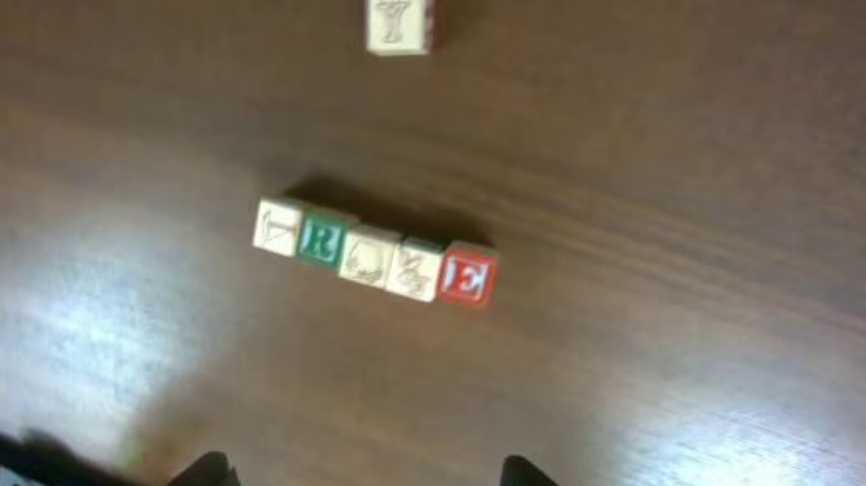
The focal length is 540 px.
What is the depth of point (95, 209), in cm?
41.4
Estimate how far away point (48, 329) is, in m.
0.459
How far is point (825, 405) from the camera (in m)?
0.304
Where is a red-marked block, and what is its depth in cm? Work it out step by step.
Pixel: (471, 261)
Opposite edges: (460, 303), (474, 246)
Size in pixels = sqrt((474 - 460)^2 + (303 - 246)^2) = 59 px
Actual size: about 3.4 cm
Distance = focal length * actual size / size in pixels = 540 * 3.4 / 59 = 31.1 cm
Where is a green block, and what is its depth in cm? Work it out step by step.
Pixel: (324, 228)
Opposite edges: (315, 262), (331, 213)
Size in pixels = sqrt((331 - 315)^2 + (262 - 213)^2) = 52 px
Actual size: about 3.2 cm
Distance = focal length * actual size / size in pixels = 540 * 3.2 / 52 = 33.2 cm
